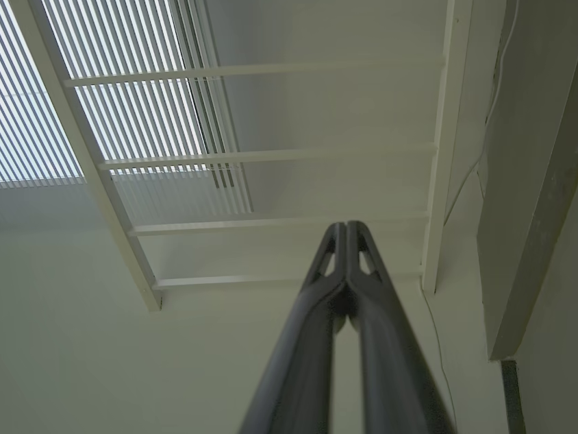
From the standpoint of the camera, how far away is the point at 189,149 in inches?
37.48

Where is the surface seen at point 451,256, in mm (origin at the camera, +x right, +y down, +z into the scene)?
(505, 125, 989)

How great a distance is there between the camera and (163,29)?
0.802 m

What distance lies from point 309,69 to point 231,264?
2.132 ft

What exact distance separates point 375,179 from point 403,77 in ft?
1.005

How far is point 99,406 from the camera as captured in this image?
1.074m

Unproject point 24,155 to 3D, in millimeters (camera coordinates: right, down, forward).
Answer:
(-878, -205, 1214)

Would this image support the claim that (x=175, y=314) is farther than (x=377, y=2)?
Yes

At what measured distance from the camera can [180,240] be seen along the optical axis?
3.726ft

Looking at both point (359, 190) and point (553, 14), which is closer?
point (553, 14)

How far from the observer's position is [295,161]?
1.032m

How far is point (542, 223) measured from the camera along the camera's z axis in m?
0.657

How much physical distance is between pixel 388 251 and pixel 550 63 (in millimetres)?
636

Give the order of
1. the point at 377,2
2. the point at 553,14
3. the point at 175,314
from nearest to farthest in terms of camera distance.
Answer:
the point at 553,14 < the point at 377,2 < the point at 175,314

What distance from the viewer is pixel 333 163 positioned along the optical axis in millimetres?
1018

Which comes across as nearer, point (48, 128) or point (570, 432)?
point (570, 432)

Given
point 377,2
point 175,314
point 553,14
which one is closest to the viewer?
point 553,14

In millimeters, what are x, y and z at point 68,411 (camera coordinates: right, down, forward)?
(-653, 578, 1086)

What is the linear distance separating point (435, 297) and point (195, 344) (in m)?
0.740

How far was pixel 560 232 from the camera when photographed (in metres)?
0.660

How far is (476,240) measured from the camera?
97.6 centimetres

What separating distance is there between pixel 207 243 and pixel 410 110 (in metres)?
0.752

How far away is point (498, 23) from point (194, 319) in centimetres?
119.5
